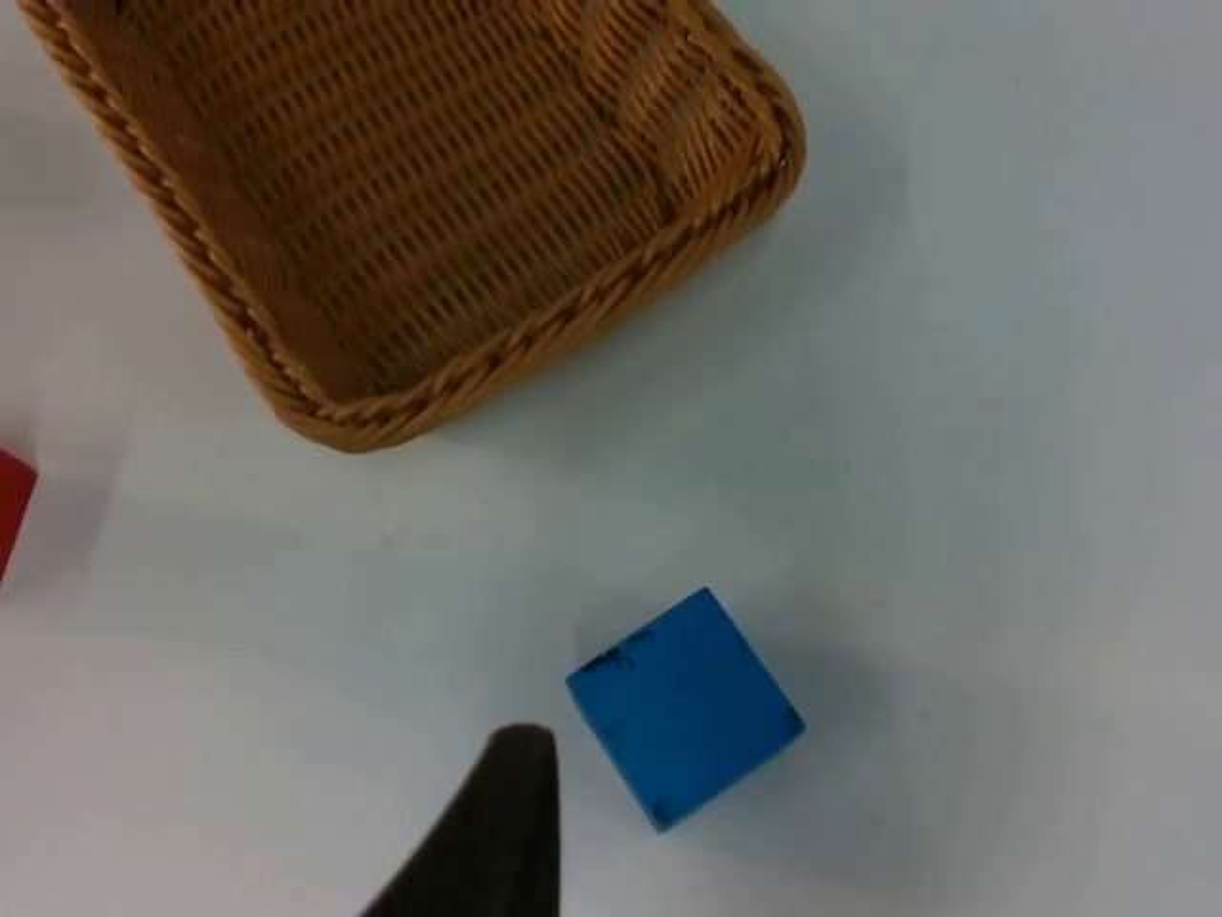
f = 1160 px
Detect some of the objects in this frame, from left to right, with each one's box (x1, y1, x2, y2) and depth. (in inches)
- brown wicker basket: [19, 0, 806, 451]; 16.6 in
- blue cube: [567, 588, 806, 831]; 12.9 in

